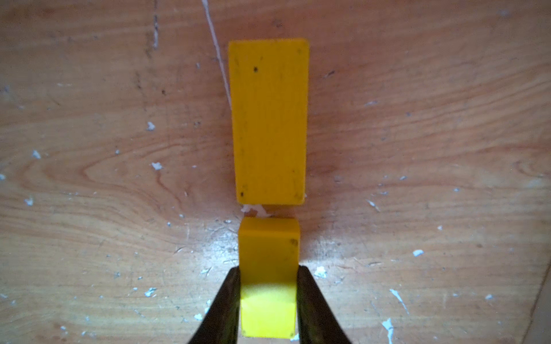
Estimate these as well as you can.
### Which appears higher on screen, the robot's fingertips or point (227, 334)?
the robot's fingertips

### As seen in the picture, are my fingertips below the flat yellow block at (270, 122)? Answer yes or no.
yes

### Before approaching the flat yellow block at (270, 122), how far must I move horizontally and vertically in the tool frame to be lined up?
left: 0.1 cm, up: 6.9 cm

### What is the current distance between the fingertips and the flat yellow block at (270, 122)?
7.0 cm

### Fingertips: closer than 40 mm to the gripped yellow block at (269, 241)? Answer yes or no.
yes

